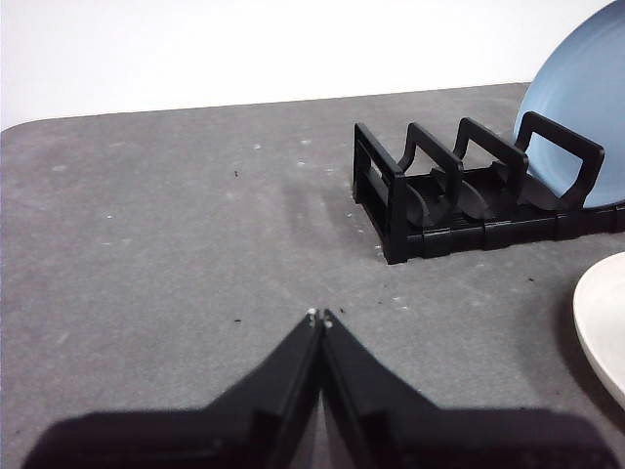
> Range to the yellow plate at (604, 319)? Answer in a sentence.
The yellow plate at (604, 319) has a depth from the camera of 28.2cm.
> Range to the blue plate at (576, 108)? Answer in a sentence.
The blue plate at (576, 108) has a depth from the camera of 43.5cm.
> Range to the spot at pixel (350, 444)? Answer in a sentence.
The spot at pixel (350, 444) has a depth from the camera of 8.1cm.
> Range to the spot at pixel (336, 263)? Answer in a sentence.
The spot at pixel (336, 263) has a depth from the camera of 35.6cm.
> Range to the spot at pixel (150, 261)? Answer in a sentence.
The spot at pixel (150, 261) has a depth from the camera of 36.4cm.
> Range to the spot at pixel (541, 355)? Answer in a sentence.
The spot at pixel (541, 355) has a depth from the camera of 27.2cm.
